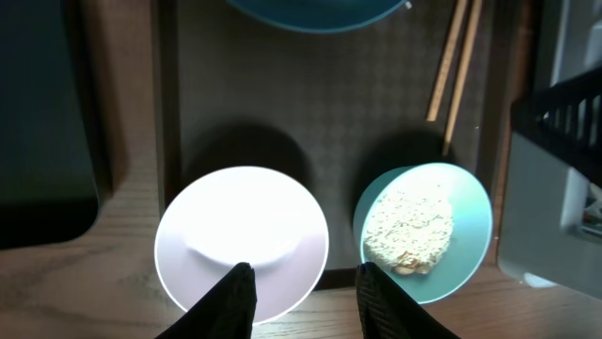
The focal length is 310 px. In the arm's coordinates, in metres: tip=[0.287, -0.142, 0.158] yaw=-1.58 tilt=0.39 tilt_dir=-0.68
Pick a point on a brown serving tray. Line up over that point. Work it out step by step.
Brown serving tray: at (328, 104)
Going straight down, the gripper lands at: (255, 185)
Gap right in the image ≈ 0.063 m
Gap up in the image ≈ 0.064 m
Image right, in the arm's axes = (cos(yaw), sin(yaw)) = (cos(-1.58), sin(-1.58)) = (-0.009, -1.000)
Image up, in the arm's axes = (-sin(yaw), cos(yaw)) = (1.000, -0.009)
Move = gap right · image right + gap up · image up = 0.063 · (-0.009, -1.000) + 0.064 · (1.000, -0.009) = (0.063, -0.064) m
Target = tip + move = (0.287, -0.142) + (0.063, -0.064) = (0.350, -0.206) m
Distance to move = √(0.063² + (-0.064)²) = 0.090 m
Lined up to begin with (within 0.02 m)? 0.090 ≥ 0.02, so no
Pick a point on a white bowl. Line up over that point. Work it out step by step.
White bowl: at (243, 239)
Going straight down, the gripper lands at: (255, 185)
Gap right in the image ≈ -0.010 m
Gap up in the image ≈ -0.050 m
Image right, in the arm's axes = (cos(yaw), sin(yaw)) = (cos(-1.58), sin(-1.58)) = (-0.009, -1.000)
Image up, in the arm's axes = (-sin(yaw), cos(yaw)) = (1.000, -0.009)
Move = gap right · image right + gap up · image up = -0.010 · (-0.009, -1.000) + (-0.050) · (1.000, -0.009) = (-0.050, 0.010) m
Target = tip + move = (0.287, -0.142) + (-0.050, 0.010) = (0.237, -0.132) m
Distance to move = √((-0.050)² + 0.010²) = 0.051 m
Lined up to begin with (within 0.02 m)? 0.051 ≥ 0.02, so no
